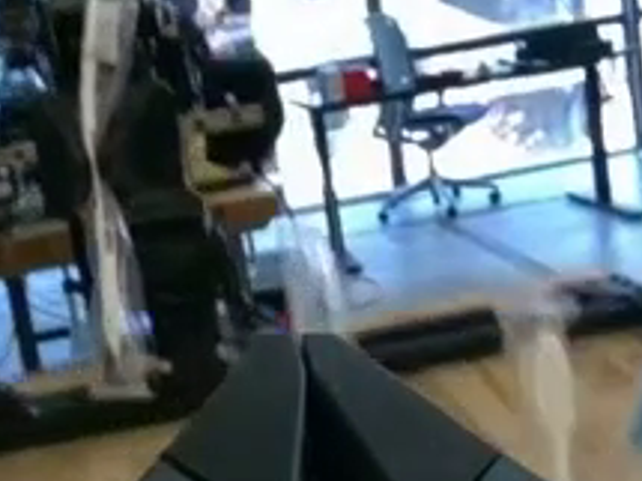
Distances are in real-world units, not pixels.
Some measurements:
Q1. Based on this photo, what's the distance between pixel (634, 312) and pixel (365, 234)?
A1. 3.75 meters

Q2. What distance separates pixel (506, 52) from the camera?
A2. 4.50 meters

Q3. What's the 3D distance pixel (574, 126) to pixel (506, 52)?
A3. 0.49 meters

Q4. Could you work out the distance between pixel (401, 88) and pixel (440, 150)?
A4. 0.35 meters

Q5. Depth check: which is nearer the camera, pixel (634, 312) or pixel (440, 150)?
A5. pixel (634, 312)

